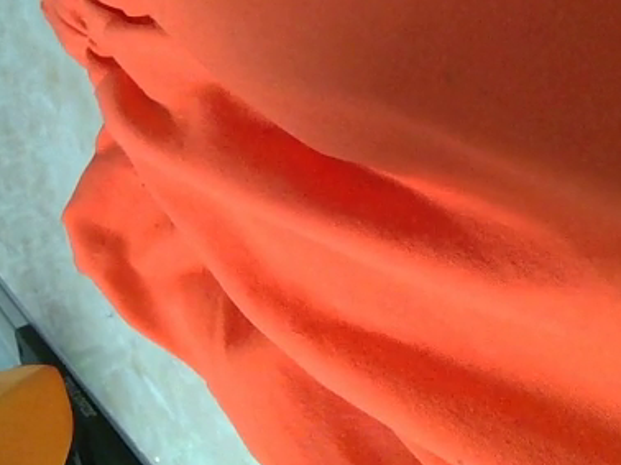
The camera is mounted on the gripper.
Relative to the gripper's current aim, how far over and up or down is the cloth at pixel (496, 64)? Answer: Right 0.7 inches; up 1.6 inches
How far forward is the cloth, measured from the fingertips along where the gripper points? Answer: Approximately 1.0 inches
